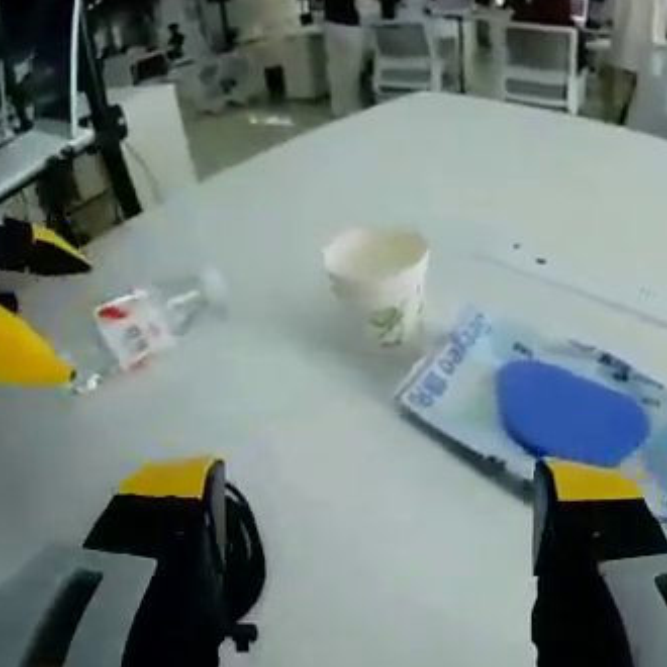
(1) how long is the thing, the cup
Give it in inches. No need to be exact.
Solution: The object referred to as the cup is roughly 3 in long.
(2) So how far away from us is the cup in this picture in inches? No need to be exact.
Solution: The cup sits 13 in from the camera.
